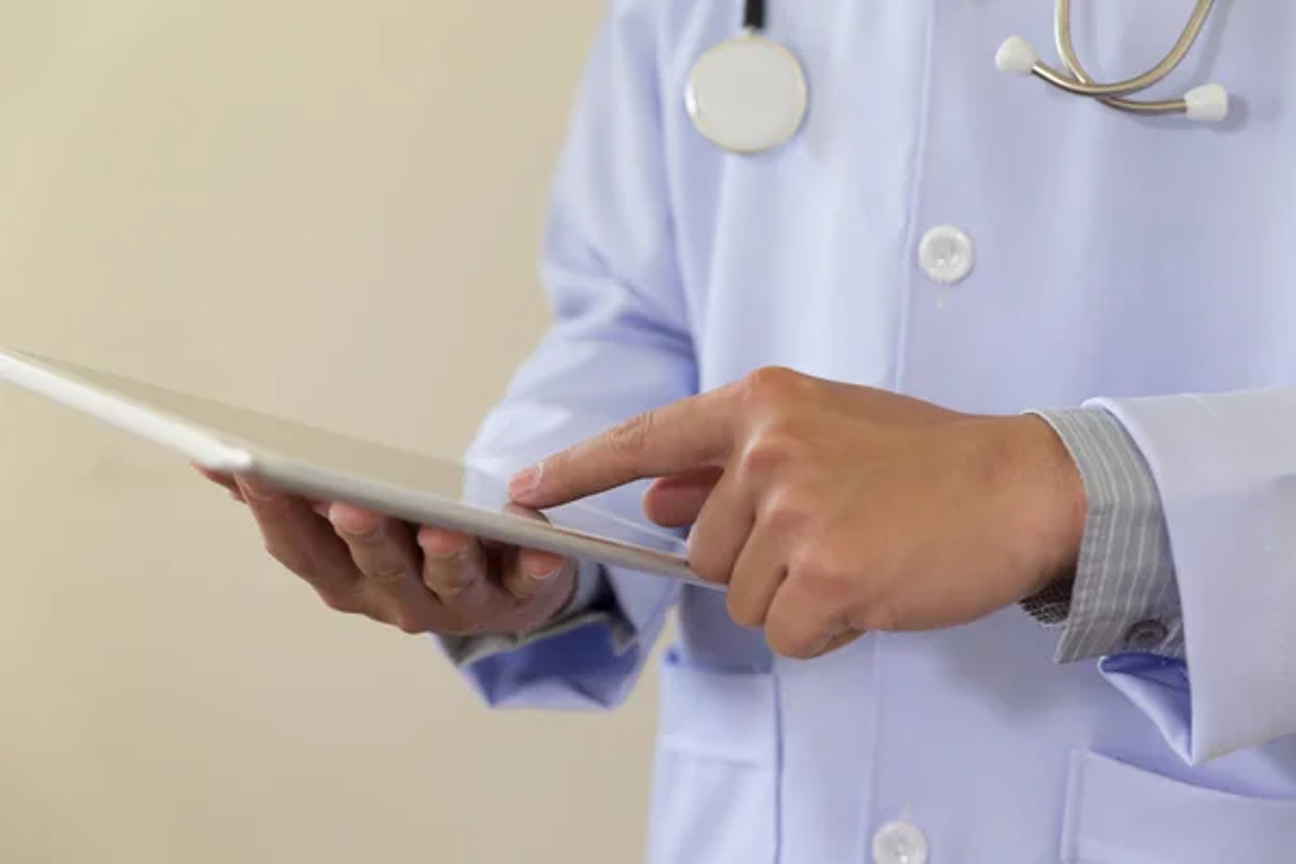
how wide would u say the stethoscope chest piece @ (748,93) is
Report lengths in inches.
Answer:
1.8 in
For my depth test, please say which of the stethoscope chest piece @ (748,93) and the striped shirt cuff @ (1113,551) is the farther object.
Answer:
The stethoscope chest piece
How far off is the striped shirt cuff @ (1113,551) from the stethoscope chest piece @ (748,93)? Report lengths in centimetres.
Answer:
23.0 cm
